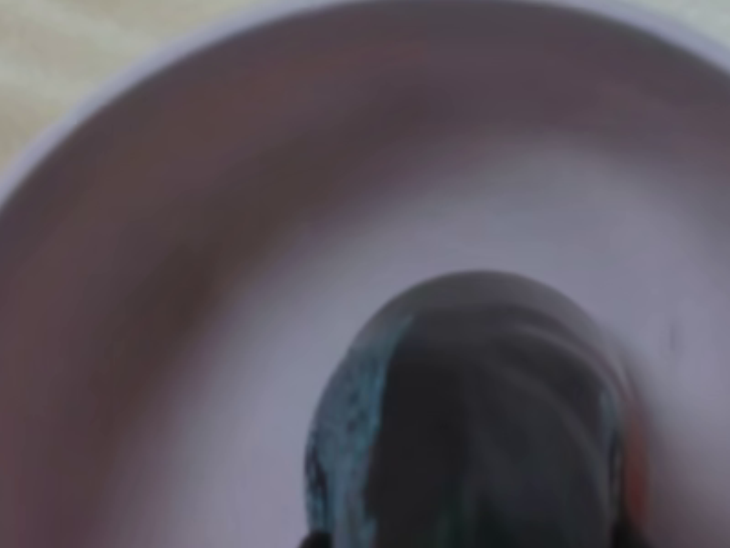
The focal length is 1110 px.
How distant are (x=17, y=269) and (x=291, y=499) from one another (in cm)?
7.9

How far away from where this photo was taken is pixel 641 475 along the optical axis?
0.21 metres

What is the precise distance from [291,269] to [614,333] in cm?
6.3

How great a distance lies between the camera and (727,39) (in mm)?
213

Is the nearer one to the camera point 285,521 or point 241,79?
point 241,79

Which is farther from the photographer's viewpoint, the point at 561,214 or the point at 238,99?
the point at 561,214

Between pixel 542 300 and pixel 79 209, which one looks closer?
pixel 79 209

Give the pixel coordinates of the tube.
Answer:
[473,514]

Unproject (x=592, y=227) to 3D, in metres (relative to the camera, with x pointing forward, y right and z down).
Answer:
(0.203, 0.042, -0.009)

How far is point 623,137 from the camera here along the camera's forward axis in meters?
0.18

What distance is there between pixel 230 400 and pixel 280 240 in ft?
0.11

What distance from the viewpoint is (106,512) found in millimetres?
195

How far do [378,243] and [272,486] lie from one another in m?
0.05

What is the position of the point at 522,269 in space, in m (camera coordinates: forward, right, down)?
(0.210, 0.030, -0.001)

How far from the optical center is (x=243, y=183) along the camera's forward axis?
0.19 metres

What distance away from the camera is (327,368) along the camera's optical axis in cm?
21.5

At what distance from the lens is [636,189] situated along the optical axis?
7.59 inches

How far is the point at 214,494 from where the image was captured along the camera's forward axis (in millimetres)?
213
